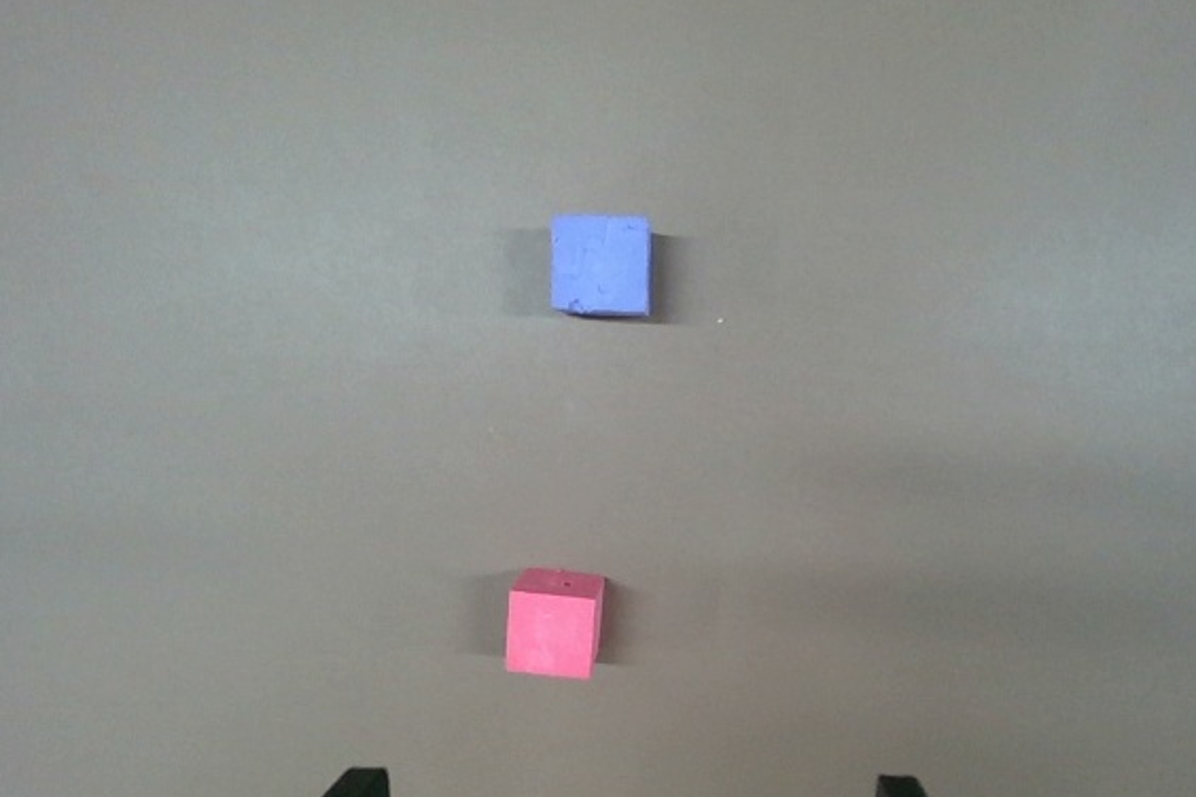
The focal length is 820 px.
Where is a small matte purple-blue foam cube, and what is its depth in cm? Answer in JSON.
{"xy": [601, 253], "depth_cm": 51.9}
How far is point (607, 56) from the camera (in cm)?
55.2
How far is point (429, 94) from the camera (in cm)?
55.6
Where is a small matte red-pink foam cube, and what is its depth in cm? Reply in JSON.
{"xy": [554, 603], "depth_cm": 56.6}
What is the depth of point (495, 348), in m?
0.59
